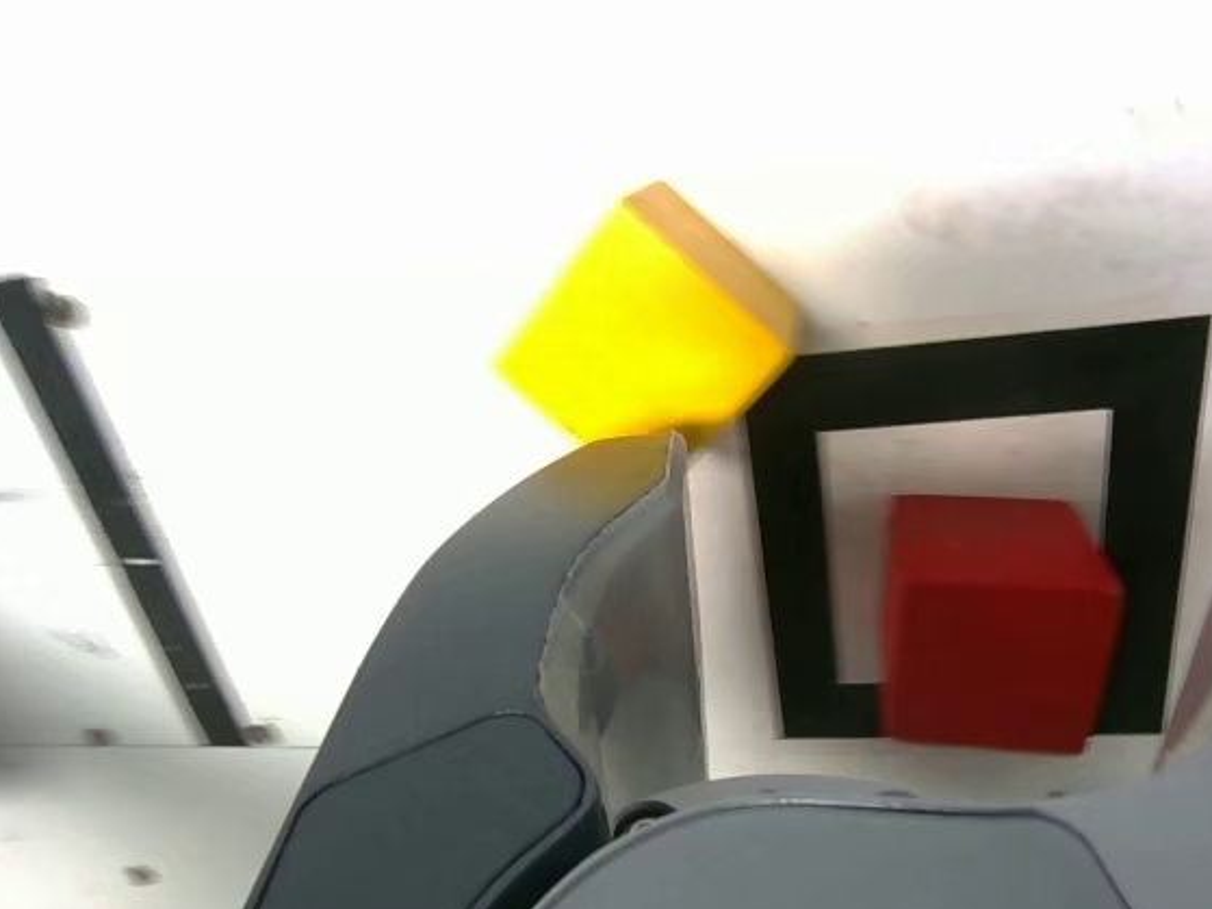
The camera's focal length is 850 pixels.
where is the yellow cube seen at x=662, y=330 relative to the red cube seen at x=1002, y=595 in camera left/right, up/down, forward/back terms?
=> 64 mm left / 47 mm up / 12 mm back
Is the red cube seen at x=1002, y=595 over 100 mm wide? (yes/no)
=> no
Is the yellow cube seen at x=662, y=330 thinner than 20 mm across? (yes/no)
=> no
